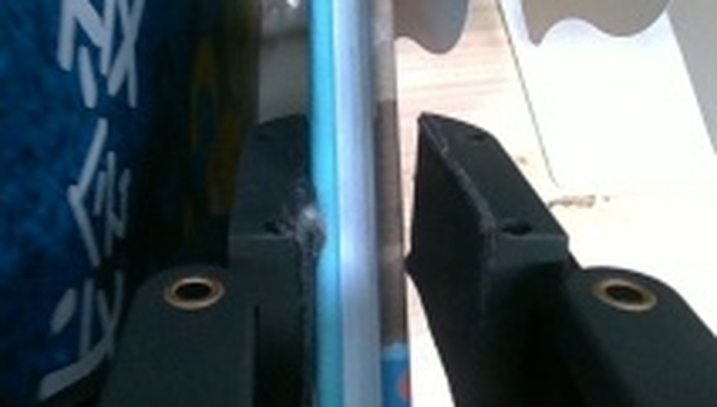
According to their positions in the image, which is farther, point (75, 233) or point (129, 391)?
point (75, 233)

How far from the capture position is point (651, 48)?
374 mm

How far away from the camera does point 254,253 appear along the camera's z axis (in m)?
0.078

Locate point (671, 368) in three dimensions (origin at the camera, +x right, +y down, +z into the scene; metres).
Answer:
(0.026, 0.013, 0.064)

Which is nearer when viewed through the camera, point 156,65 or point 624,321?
point 624,321

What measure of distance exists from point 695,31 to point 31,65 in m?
0.353

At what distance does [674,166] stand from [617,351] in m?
0.329

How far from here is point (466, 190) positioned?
88mm

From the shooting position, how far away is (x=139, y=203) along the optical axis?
0.123 meters

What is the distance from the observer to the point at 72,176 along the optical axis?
94 millimetres

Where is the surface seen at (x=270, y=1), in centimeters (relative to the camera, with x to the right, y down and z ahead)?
(-4.3, -9.8, 34.4)

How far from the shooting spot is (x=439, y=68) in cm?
35.6

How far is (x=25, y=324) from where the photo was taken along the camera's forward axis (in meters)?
0.079

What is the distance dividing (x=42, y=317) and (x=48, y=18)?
36mm

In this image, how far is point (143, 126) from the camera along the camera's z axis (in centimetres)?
12.7

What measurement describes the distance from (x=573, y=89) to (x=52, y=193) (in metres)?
0.316

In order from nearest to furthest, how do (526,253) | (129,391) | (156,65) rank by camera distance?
1. (129,391)
2. (526,253)
3. (156,65)

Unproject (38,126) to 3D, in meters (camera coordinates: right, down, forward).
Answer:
(-0.038, -0.009, 0.083)

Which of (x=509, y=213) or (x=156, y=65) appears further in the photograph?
(x=156, y=65)

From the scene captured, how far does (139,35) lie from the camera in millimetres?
123

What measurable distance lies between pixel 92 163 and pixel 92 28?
19mm

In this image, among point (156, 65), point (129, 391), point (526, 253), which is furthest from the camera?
point (156, 65)

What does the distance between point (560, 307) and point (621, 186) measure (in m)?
0.305
